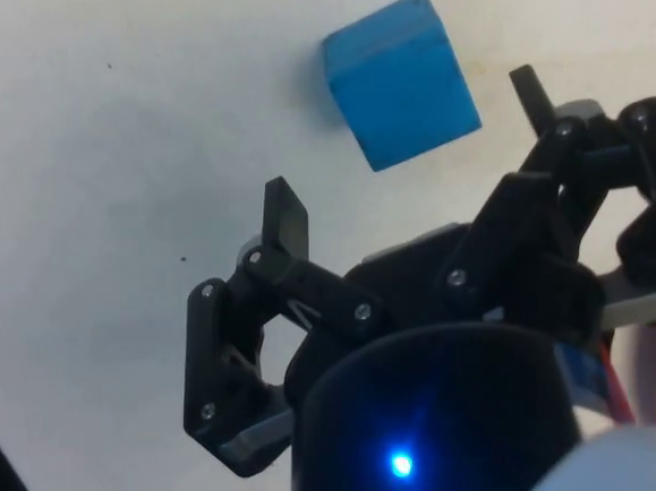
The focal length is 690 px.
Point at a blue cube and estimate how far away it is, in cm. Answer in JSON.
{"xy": [398, 86], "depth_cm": 27.5}
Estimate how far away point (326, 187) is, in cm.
35.9
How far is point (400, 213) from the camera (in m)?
0.368
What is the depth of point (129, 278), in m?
0.392
